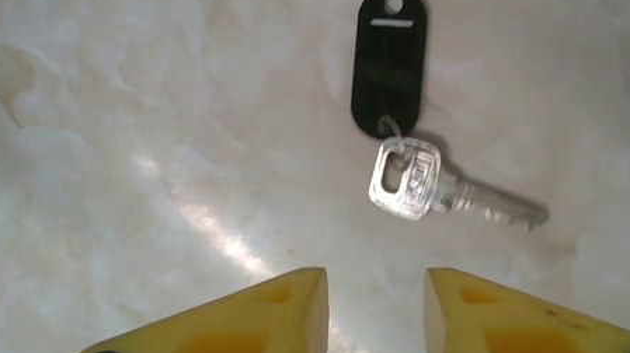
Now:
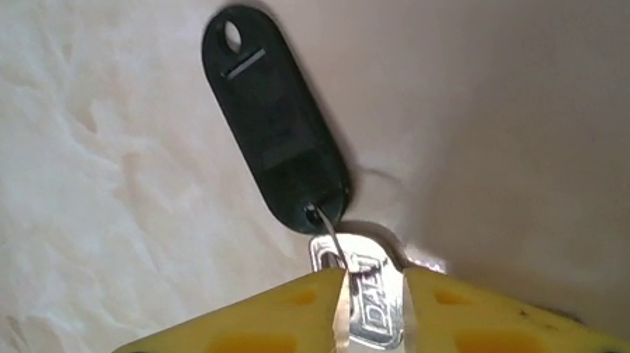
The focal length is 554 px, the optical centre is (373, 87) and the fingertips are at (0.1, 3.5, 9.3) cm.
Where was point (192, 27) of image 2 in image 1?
out of view
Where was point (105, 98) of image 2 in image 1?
out of view
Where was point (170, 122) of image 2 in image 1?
out of view
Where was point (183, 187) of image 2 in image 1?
[272, 18]
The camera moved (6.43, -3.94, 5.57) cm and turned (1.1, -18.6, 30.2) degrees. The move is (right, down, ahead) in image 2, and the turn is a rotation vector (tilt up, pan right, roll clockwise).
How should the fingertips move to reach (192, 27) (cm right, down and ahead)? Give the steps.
In image 1: out of view, so can't triangulate
Depth ≈ 11.9 cm
Right of the camera = (x − centre x) × depth ÷ focal length = (192 − 373) × 11.9 ÷ 554 = -3.9 cm
Down from the camera = (y − centre y) × depth ÷ focal length = (27 − 87) × 11.9 ÷ 554 = -1.3 cm
From the fingertips = (right, down, depth) − fingertips = (-3.9, -1.3, 11.9) − (0.1, 3.5, 9.3) = (-4.0, -4.8, 2.6) cm
Is that point where the fingertips would close? no
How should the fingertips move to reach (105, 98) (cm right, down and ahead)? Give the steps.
In image 1: out of view, so can't triangulate
Depth ≈ 14.3 cm
Right of the camera = (x − centre x) × depth ÷ focal length = (105 − 373) × 14.3 ÷ 554 = -6.9 cm
Down from the camera = (y − centre y) × depth ÷ focal length = (98 − 87) × 14.3 ÷ 554 = 0.3 cm
From the fingertips = (right, down, depth) − fingertips = (-6.9, 0.3, 14.3) − (0.1, 3.5, 9.3) = (-7.0, -3.2, 5.0) cm
Is that point where the fingertips would close? no
